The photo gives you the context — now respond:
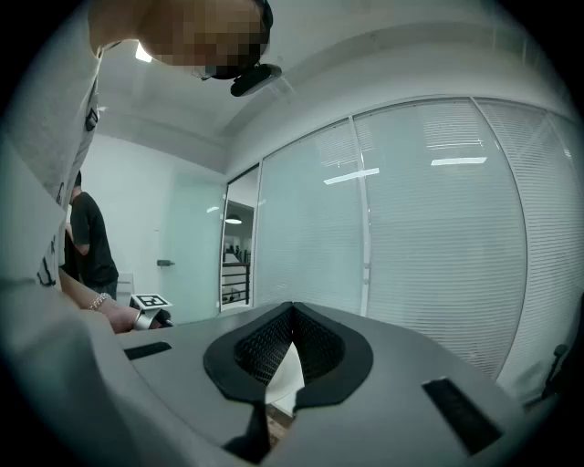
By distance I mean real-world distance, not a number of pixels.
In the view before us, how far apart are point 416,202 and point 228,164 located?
2.66 m

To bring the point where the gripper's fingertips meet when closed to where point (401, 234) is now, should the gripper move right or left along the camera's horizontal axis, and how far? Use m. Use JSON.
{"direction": "right", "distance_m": 0.638}

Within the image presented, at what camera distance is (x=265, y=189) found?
1.47 meters

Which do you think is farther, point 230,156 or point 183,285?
point 230,156

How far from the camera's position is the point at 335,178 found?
3.258 feet

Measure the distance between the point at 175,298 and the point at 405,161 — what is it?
2757 mm

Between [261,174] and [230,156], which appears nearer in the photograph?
[261,174]

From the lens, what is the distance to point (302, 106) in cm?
131.3

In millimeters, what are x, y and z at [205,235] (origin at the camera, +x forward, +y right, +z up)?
(1862, -1297, -56)

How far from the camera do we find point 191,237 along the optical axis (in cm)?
169.6

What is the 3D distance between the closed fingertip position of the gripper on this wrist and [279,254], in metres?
1.14

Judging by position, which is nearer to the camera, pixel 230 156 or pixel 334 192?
pixel 334 192

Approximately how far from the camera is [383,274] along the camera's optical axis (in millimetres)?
712

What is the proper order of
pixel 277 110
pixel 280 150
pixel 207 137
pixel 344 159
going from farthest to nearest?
pixel 207 137, pixel 277 110, pixel 280 150, pixel 344 159

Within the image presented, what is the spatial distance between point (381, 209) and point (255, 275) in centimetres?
127.4

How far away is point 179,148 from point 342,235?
256.8 cm

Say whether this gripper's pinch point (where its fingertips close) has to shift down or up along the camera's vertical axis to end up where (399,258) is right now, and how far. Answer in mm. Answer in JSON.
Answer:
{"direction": "down", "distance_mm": 100}

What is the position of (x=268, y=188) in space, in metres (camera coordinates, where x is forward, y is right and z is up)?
(1.447, -0.259, 0.476)

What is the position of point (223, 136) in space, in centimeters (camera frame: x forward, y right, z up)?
(216.6, -133.1, 183.7)

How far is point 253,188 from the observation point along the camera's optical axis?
217.8 centimetres

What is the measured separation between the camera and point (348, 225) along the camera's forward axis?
898 mm

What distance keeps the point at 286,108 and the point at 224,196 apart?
64.39 inches

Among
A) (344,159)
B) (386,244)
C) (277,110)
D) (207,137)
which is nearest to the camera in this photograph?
(386,244)

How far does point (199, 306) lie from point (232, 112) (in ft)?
10.29

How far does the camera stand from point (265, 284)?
1292 mm

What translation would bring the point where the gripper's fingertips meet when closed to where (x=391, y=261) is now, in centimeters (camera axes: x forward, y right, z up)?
(58.9, 58.7, -11.8)

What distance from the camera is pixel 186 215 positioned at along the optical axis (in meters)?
1.67
